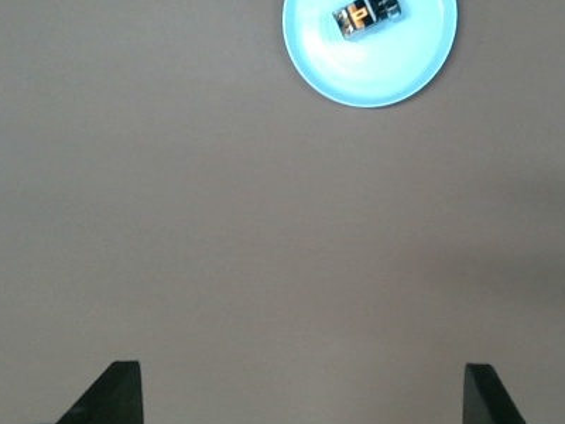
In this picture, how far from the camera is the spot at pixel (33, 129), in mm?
Roughly 700 mm.
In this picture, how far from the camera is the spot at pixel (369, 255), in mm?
Roughly 634 mm.
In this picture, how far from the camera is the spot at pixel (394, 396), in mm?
Roughly 662 mm.
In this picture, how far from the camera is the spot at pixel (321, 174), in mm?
Roughly 628 mm.
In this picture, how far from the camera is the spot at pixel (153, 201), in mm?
Roughly 682 mm.
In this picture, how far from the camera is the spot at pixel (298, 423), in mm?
Roughly 698 mm.
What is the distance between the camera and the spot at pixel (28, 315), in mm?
Roughly 756 mm.
